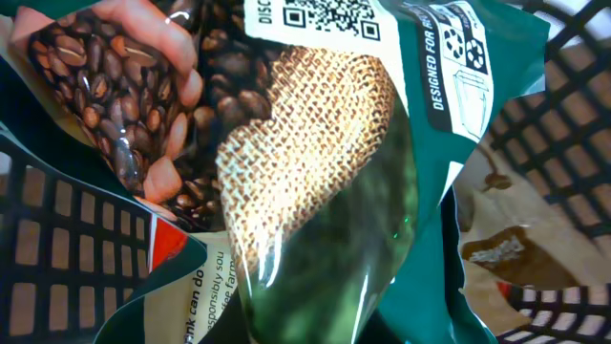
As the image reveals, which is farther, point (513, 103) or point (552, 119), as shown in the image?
point (513, 103)

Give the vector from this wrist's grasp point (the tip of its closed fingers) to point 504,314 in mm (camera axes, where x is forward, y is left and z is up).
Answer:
(179, -178, -94)

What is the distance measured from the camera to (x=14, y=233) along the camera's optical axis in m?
0.17

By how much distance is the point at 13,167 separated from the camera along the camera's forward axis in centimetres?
17.8

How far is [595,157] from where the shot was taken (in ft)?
0.78

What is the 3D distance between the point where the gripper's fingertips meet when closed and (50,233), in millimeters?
186

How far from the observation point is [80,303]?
0.652 feet

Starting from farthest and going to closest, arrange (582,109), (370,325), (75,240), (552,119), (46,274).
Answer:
(552,119) → (582,109) → (75,240) → (46,274) → (370,325)

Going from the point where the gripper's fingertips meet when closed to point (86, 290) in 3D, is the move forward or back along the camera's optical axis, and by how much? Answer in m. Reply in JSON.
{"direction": "forward", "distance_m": 0.111}

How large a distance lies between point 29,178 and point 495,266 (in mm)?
341

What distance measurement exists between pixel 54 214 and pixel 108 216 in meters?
0.05

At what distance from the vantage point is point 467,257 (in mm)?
257

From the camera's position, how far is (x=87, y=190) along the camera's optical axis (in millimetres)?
232

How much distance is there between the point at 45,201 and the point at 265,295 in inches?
8.11

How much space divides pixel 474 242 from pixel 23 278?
312 mm

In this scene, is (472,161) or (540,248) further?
(472,161)

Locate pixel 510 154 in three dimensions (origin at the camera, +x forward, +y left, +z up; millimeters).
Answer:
(312, -207, 18)

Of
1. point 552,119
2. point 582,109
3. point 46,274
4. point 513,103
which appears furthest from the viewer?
point 513,103

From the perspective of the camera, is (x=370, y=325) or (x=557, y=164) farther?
(x=557, y=164)

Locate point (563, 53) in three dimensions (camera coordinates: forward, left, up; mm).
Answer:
(242, -203, 94)

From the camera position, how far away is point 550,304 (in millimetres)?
271

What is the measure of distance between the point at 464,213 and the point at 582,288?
0.11 m

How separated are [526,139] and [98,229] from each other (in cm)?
37.9

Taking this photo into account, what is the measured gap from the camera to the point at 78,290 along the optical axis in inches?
7.88

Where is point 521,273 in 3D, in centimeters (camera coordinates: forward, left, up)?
(24.8, -17.4, -8.2)

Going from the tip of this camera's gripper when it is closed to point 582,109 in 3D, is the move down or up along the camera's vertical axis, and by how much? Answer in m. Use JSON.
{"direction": "up", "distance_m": 0.083}

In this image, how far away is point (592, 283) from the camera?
9.58 inches
